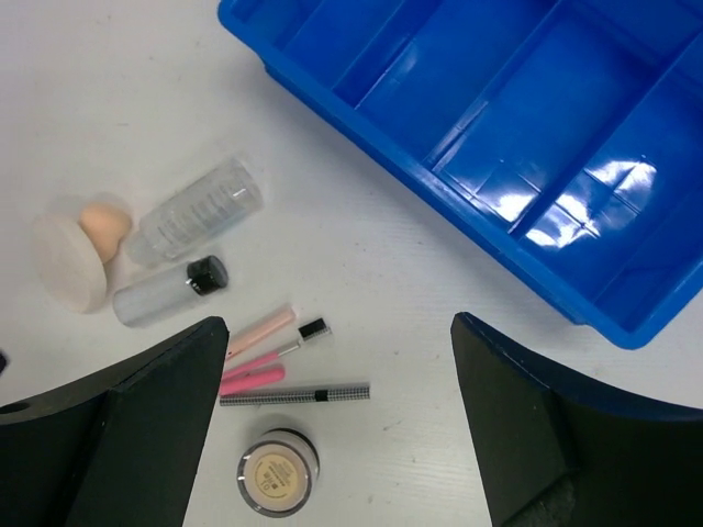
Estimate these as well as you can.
**Question:** In the real world, how wide is the beige puff at (105,224)?
**Answer:** About 3.6 centimetres

**Question:** What distance is the beige puff at (105,224) from the camera at?
**Answer:** About 35.9 centimetres

